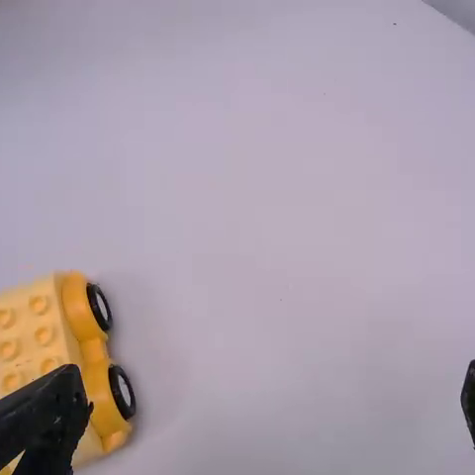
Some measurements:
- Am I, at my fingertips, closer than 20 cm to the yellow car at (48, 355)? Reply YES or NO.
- YES
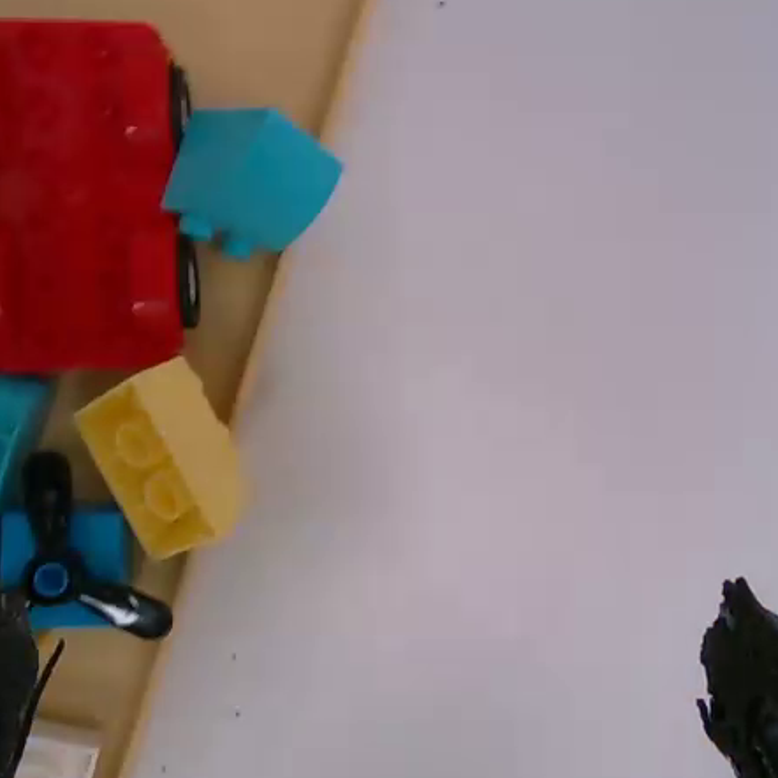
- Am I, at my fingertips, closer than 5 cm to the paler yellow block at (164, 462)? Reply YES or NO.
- NO
